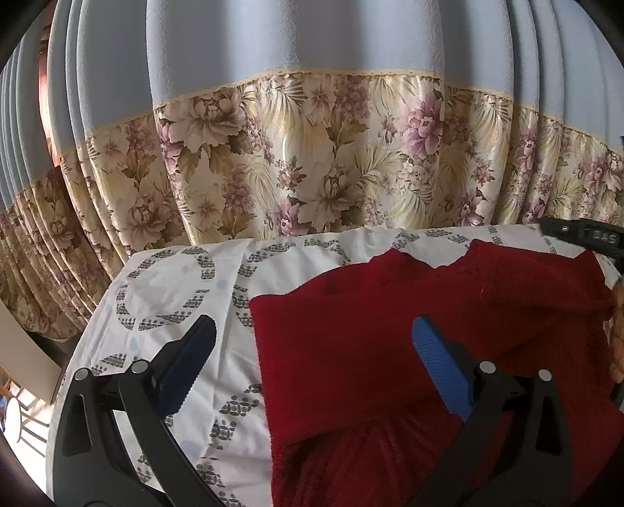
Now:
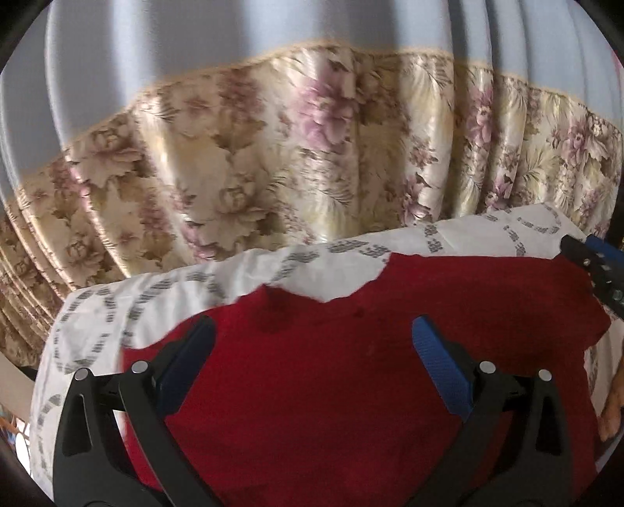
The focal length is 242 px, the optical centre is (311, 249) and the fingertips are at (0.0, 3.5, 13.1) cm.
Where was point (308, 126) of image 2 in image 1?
[411, 137]
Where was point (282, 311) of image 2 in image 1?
[413, 268]
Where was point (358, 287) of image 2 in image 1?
[454, 260]
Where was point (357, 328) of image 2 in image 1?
[469, 279]
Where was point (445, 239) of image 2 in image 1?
[503, 237]
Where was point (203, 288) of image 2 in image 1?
[328, 251]
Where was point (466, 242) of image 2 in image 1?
[517, 241]
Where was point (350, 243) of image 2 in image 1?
[440, 231]
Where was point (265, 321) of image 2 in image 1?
[404, 272]
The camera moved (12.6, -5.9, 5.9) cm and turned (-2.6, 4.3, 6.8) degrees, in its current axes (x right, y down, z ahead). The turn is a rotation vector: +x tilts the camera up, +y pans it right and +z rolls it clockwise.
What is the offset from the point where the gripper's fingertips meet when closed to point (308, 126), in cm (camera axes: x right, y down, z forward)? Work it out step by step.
Same point in image 1: (411, 137)
Lens distortion: too large to triangulate
Depth by eye ≈ 30.4 cm
Right of the camera ≈ -0.5 cm
Down from the camera ≈ -17.1 cm
Offset = (right, down, depth) - fingertips = (-0.5, -17.1, 30.4) - (0.0, 3.5, 13.1) = (-0.5, -20.6, 17.3) cm
Between the fingers? no
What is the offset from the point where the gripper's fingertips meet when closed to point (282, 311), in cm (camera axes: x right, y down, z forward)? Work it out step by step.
Same point in image 1: (413, 268)
Lens distortion: too large to triangulate
Depth by eye ≈ 20.9 cm
Right of the camera ≈ -2.6 cm
Down from the camera ≈ 5.5 cm
Offset = (right, down, depth) - fingertips = (-2.6, 5.5, 20.9) - (0.0, 3.5, 13.1) = (-2.6, 2.0, 7.8) cm
Between the fingers? no
